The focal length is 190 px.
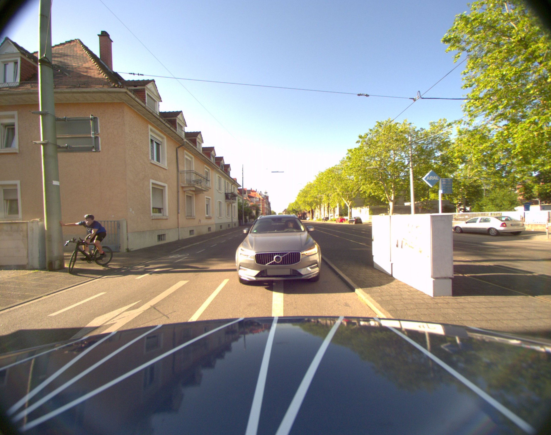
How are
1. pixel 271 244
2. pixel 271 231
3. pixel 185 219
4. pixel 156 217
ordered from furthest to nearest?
1. pixel 185 219
2. pixel 156 217
3. pixel 271 231
4. pixel 271 244

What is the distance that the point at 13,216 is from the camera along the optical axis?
32.0 ft

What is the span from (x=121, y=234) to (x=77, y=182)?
3.35 m

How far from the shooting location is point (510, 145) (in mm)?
12513

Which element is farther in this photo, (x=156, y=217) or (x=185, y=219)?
(x=185, y=219)

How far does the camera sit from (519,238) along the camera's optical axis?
12503mm

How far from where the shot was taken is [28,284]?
5.07 m

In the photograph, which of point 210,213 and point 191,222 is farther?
point 210,213

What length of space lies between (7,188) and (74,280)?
28.7 ft

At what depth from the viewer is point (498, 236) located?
44.8 ft

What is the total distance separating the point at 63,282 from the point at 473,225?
23571 millimetres

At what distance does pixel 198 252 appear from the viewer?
10211 millimetres

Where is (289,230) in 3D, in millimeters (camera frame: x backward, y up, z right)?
(-6068, -353, 399)

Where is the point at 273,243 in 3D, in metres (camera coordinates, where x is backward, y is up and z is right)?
(-4.47, -0.56, -0.06)

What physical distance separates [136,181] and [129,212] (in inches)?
66.0

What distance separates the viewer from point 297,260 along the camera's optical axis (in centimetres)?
374

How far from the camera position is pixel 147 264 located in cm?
779

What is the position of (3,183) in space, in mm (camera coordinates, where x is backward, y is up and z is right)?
(-9227, 1740, -13013)

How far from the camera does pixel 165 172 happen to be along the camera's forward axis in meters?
12.5

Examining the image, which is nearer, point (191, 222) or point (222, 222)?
point (191, 222)

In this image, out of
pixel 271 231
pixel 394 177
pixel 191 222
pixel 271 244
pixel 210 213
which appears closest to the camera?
pixel 271 244

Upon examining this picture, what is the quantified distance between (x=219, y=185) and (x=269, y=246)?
22234mm

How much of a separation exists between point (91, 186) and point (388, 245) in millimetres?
12520
